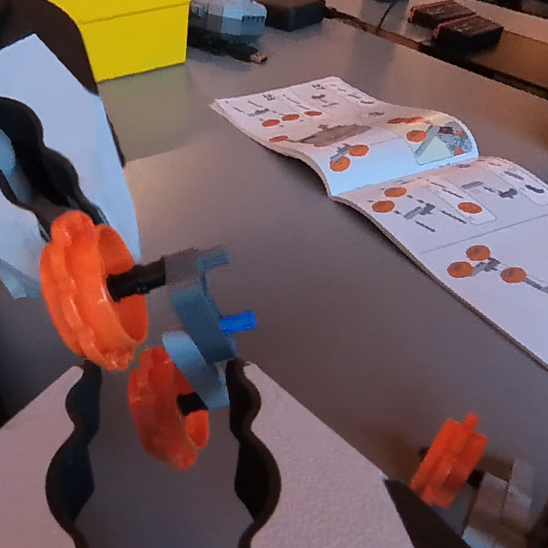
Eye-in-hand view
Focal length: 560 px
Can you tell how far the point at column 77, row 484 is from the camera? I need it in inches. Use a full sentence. Along the camera's viewing axis, the point at column 77, row 484 is 3.6 in out.
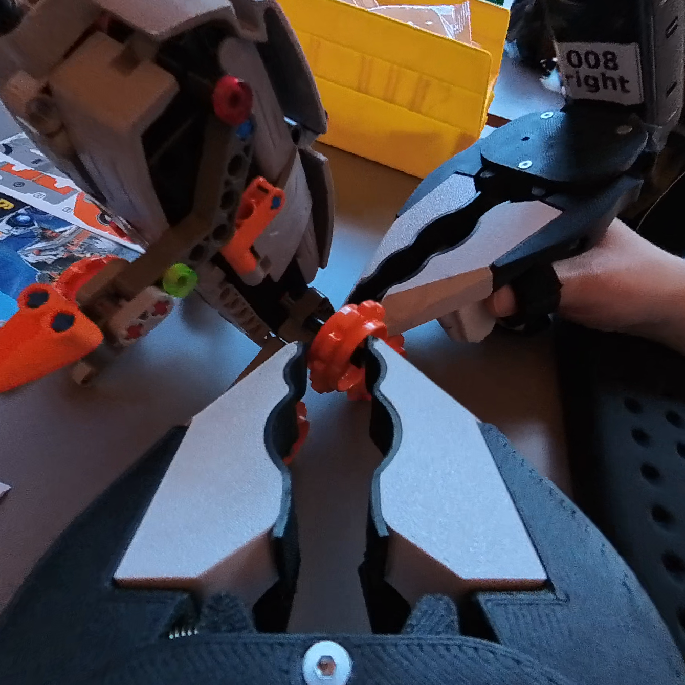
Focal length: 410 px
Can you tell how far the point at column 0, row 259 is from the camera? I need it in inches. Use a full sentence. Along the camera's viewing axis, the point at column 0, row 259 is 8.7 in out.
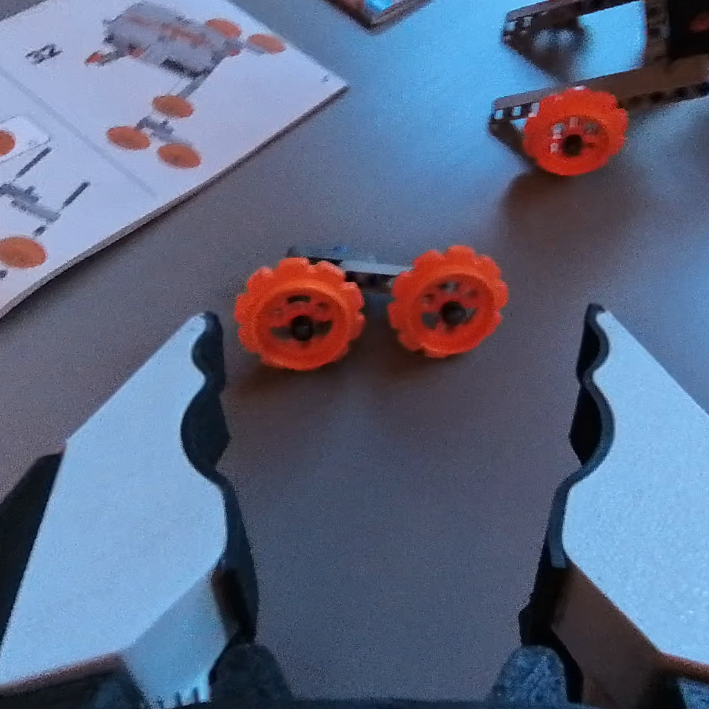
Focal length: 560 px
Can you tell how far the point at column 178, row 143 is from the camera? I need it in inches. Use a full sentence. Along the camera's viewing axis, the point at column 178, row 143 is 9.1 in out.
